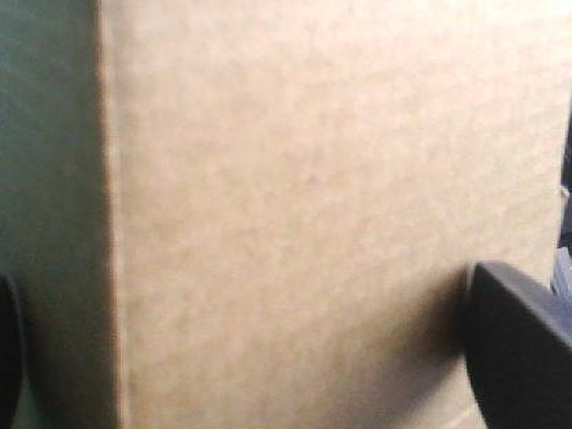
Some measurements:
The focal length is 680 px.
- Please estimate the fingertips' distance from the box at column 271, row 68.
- 5.4 centimeters.
